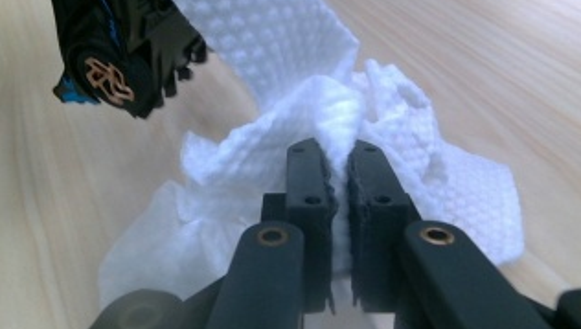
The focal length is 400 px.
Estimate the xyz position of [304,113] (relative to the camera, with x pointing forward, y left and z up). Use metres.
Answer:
(0.099, -0.004, 0.013)

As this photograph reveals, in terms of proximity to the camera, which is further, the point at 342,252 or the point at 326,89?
the point at 326,89

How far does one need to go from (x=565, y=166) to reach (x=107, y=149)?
0.194 metres

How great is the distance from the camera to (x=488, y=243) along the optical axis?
105 mm

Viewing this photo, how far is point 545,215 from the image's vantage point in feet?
0.458

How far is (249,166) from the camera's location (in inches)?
3.88

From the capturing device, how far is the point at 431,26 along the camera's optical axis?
0.209m

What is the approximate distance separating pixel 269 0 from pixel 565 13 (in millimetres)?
189

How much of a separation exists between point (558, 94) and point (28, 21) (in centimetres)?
32.0

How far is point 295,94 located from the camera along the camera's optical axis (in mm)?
104

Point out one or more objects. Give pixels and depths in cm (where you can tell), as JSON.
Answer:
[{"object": "crumpled white wipe", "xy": [276, 39], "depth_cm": 9.8}, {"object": "toy", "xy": [105, 11]}]

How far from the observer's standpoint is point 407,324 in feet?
0.232

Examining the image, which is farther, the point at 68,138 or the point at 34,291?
the point at 68,138

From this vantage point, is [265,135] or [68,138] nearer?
[265,135]

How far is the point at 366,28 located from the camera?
0.706 ft

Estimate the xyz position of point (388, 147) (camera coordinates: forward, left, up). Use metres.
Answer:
(0.100, -0.025, 0.004)

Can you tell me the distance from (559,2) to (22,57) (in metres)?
0.312

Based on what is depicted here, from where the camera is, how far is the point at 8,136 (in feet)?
0.668
